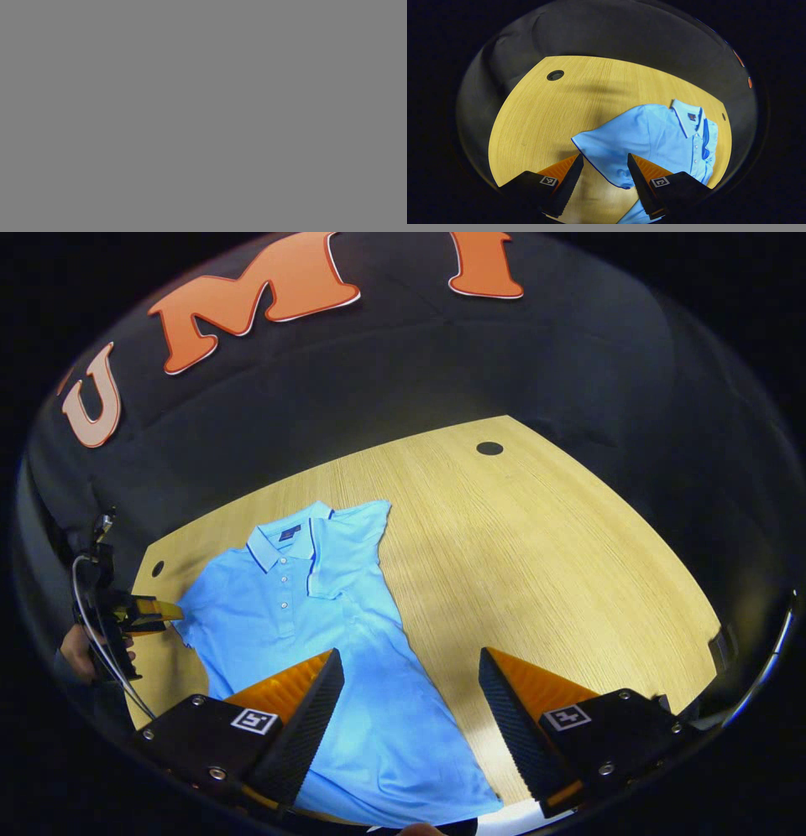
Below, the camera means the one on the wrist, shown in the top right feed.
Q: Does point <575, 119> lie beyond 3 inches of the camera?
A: yep
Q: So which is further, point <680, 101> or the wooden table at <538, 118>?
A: point <680, 101>
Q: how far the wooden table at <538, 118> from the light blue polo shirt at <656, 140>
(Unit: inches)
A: about 10.2 inches
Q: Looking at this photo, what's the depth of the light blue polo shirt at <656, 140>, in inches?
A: about 7.1 inches
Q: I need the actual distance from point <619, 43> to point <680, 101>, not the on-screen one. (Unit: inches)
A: about 11.2 inches
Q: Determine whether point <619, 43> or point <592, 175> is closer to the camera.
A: point <592, 175>
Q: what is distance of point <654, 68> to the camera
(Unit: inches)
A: about 12.1 inches
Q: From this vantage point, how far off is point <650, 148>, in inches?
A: about 6.7 inches
